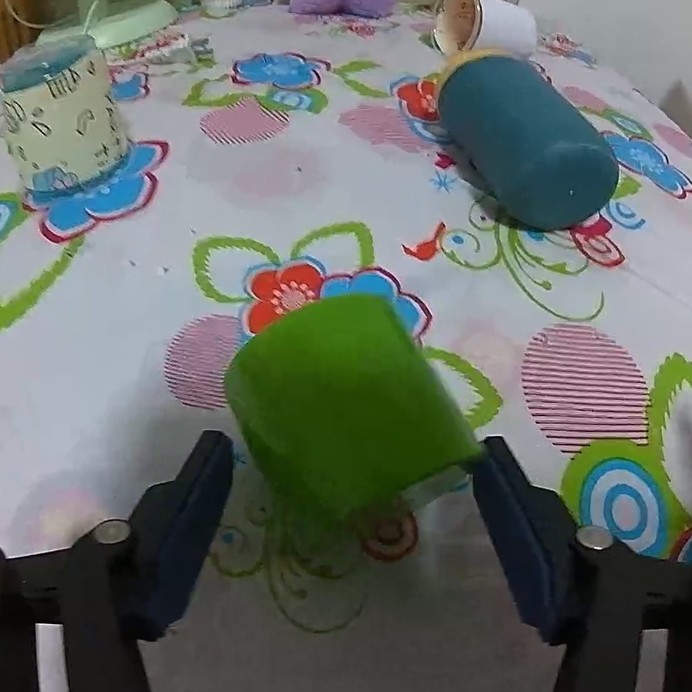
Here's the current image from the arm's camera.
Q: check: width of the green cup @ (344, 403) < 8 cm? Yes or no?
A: yes
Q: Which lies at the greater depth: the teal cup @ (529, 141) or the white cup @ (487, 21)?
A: the white cup
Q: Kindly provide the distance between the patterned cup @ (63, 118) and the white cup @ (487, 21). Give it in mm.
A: 327 mm
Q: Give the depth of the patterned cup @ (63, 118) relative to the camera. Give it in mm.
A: 181 mm
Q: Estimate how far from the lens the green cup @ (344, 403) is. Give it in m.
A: 0.099 m
